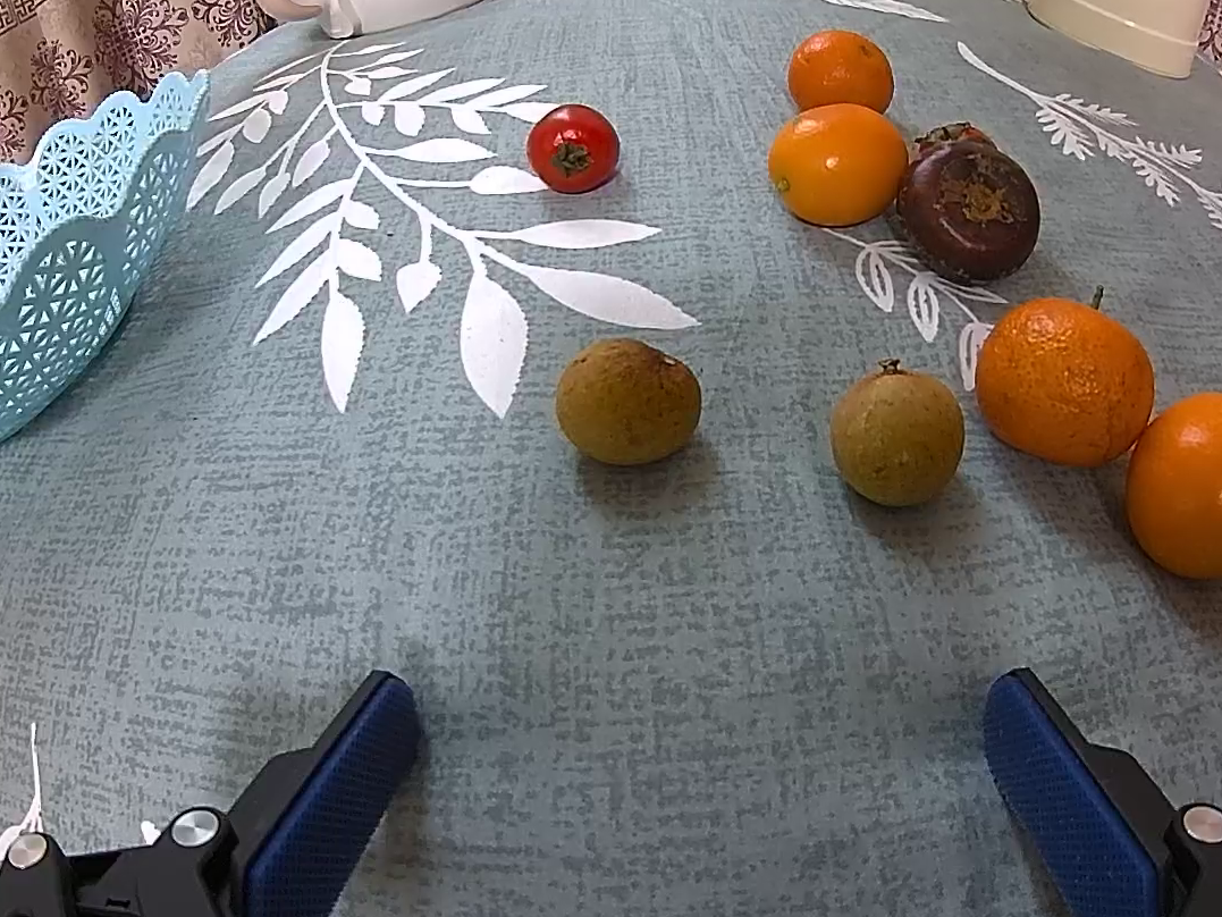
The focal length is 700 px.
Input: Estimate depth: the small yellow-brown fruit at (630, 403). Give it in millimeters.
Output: About 129 millimeters
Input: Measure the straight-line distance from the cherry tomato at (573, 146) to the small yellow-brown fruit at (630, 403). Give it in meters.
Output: About 0.108 meters
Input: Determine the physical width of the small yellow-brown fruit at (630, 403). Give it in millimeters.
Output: About 28 millimeters
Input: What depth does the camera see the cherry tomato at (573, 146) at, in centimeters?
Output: About 19.0 centimeters
